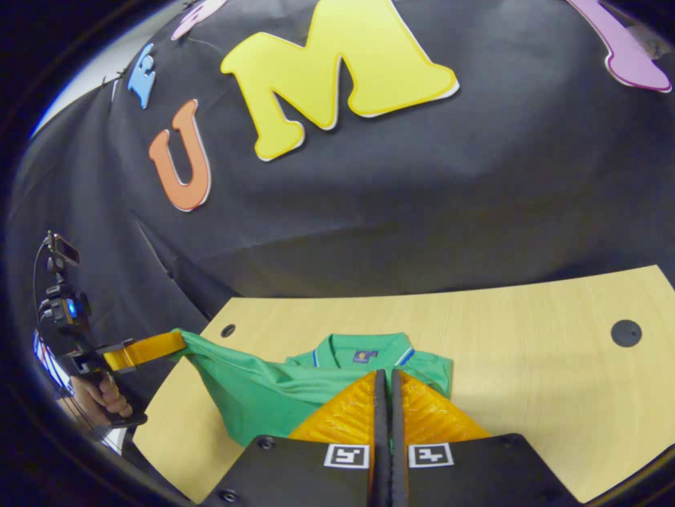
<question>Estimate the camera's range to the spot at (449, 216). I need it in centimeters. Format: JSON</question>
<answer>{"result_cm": 33.7}</answer>
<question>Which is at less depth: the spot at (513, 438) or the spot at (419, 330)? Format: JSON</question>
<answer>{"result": "spot at (513, 438)"}</answer>
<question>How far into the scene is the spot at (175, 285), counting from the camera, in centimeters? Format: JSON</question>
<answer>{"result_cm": 84.4}</answer>
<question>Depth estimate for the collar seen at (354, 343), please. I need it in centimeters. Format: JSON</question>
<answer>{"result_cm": 42.2}</answer>
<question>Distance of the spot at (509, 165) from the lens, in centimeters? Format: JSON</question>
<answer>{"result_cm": 25.1}</answer>
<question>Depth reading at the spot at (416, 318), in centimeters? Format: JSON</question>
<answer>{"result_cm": 41.5}</answer>
